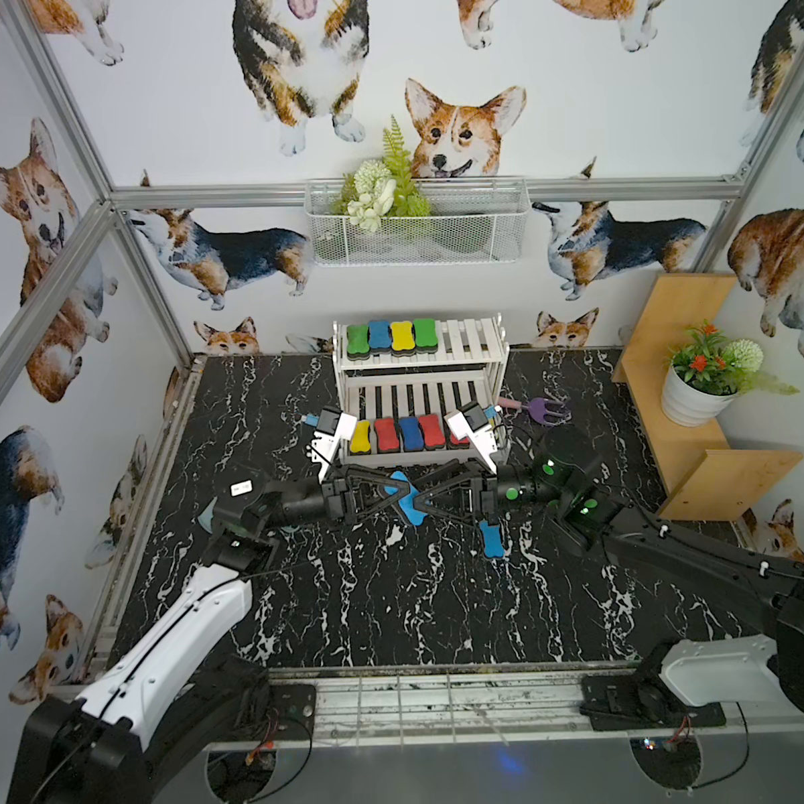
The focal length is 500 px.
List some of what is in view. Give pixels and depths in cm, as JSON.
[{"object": "purple pink toy rake", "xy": [541, 408], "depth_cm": 113.1}, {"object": "potted plant white pot", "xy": [707, 370], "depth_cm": 90.2}, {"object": "wooden corner shelf", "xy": [702, 478], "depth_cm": 83.1}, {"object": "artificial fern white flowers", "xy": [376, 191], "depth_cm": 80.4}, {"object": "white wire basket", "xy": [464, 212], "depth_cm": 95.5}]
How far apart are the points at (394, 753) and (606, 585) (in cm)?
43.9
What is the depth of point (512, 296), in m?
1.17
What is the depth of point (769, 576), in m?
0.47
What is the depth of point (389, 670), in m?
0.81
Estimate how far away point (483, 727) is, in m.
0.74
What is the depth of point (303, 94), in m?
0.83
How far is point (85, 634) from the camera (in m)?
0.87
